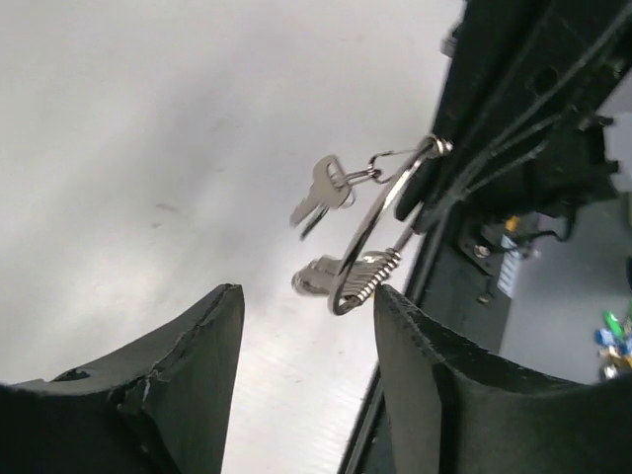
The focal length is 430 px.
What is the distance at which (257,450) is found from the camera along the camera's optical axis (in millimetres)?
326

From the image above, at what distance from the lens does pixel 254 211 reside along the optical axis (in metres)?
0.364

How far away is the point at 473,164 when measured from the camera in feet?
0.594

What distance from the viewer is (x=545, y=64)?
148 millimetres

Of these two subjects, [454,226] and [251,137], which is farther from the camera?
[454,226]

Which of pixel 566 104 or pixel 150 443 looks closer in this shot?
pixel 150 443

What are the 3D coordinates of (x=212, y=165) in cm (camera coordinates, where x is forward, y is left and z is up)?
(35.2, 8.5, 5.9)

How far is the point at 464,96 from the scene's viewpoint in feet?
0.548

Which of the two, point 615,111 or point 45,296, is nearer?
point 45,296

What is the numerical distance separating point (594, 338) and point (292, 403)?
499mm

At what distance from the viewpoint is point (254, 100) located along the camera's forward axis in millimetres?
385

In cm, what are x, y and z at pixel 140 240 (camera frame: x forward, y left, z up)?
(31.1, 12.8, -0.3)

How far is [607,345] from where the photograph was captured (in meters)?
0.624

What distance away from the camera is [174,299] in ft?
1.035

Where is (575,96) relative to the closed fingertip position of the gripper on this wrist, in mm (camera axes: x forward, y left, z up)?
(22, -107, 76)

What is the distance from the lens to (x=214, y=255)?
1.110 feet

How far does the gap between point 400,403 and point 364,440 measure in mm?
317

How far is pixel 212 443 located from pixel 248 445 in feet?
0.815

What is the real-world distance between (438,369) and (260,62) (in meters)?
0.376

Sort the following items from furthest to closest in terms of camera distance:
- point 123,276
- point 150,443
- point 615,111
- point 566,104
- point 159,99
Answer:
point 615,111, point 159,99, point 123,276, point 566,104, point 150,443

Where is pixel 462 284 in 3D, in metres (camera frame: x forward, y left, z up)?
(0.484, -0.165, -0.054)

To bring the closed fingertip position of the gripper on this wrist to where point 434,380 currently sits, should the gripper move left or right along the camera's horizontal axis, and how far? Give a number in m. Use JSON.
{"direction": "right", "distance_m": 0.023}

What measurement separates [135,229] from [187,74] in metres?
0.139

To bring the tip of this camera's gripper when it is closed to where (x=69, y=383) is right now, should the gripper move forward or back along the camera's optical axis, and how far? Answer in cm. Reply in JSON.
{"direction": "back", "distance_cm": 8.5}

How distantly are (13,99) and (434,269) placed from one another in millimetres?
400

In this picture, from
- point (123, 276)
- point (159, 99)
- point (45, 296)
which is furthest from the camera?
point (159, 99)

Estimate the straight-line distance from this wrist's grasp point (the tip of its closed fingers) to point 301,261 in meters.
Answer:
0.230
